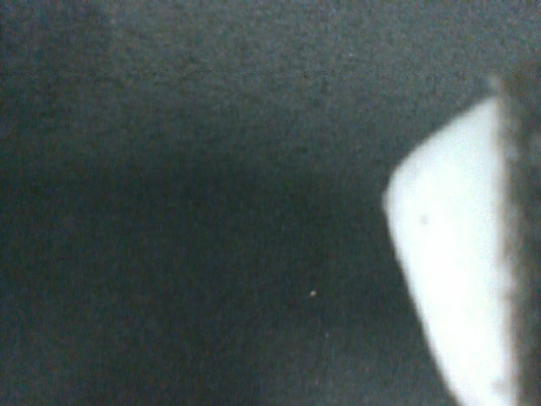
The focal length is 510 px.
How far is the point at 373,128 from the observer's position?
0.122 meters

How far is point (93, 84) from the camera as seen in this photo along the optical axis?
12.3 centimetres

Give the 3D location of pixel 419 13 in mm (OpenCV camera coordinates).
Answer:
(35, -45, 122)

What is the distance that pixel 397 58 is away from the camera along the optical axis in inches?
4.79

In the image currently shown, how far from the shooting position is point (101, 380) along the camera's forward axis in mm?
122

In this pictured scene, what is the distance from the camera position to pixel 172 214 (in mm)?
122

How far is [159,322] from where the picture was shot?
0.122m

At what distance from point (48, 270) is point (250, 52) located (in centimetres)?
7.0

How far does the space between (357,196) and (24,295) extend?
0.082 meters

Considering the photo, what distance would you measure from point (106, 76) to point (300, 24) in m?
0.048

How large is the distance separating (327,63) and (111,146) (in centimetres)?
5.5

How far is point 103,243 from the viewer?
122 mm

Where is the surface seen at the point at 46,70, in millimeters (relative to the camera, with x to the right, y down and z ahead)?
(-53, -32, 123)

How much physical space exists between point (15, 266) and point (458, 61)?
11.5cm

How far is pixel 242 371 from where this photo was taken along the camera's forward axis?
121mm

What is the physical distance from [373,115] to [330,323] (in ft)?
0.164

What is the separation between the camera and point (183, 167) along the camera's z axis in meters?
0.122

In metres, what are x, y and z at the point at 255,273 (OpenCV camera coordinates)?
(-0.004, 0.017, 0.122)
